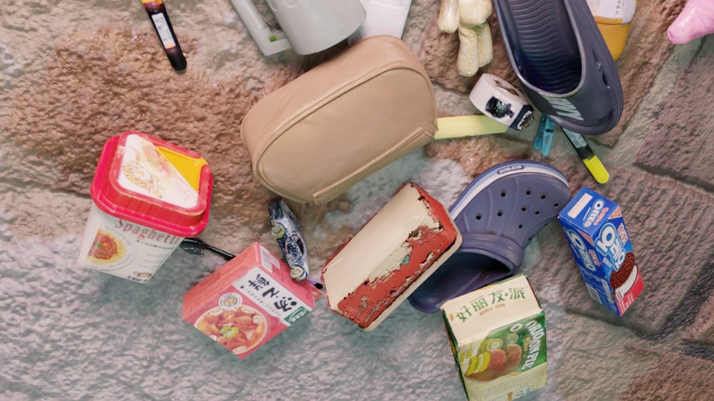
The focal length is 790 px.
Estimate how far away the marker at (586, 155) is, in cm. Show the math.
Opposite edges: (563, 127), (603, 184)
True size parallel to the image plane: about 8.6 cm
Apparent size = sqrt((603 - 563)^2 + (184 - 127)^2) = 70 px
Depth = focal length * true size / apparent size = 790 * 8.6 / 70 = 97.1 cm
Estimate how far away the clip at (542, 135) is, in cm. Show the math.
Opposite edges: (551, 119), (541, 154)
True size parallel to the image plane: about 4.5 cm
Apparent size = sqrt((551 - 541)^2 + (154 - 119)^2) = 36 px
Depth = focal length * true size / apparent size = 790 * 4.5 / 36 = 98.8 cm
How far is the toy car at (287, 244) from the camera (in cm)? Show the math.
Opposite edges: (274, 200), (305, 279)
True size parallel to the image plane: about 9.9 cm
Apparent size = sqrt((305 - 274)^2 + (279 - 200)^2) = 85 px
Depth = focal length * true size / apparent size = 790 * 9.9 / 85 = 92.0 cm
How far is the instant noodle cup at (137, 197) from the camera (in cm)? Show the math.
Opposite edges: (166, 141), (128, 279)
True size parallel to the image plane: about 14.9 cm
Apparent size = sqrt((166 - 128)^2 + (279 - 141)^2) = 143 px
Depth = focal length * true size / apparent size = 790 * 14.9 / 143 = 82.3 cm
